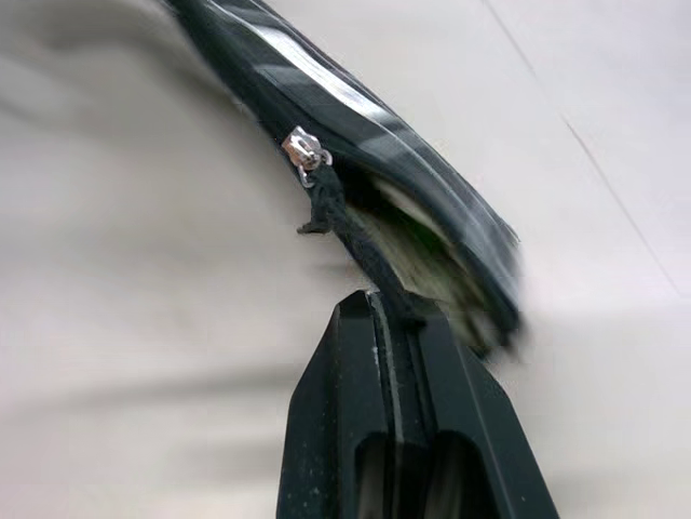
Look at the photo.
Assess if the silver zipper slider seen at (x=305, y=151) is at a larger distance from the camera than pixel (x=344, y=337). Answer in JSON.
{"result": true}
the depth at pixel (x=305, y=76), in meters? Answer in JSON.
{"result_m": 0.137}
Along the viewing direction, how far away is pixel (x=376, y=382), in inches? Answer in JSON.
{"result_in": 2.5}
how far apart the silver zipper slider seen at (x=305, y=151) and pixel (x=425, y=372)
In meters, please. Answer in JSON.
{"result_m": 0.071}
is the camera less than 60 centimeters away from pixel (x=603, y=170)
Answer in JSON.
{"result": true}
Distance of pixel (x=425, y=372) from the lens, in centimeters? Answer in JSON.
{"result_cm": 6.5}
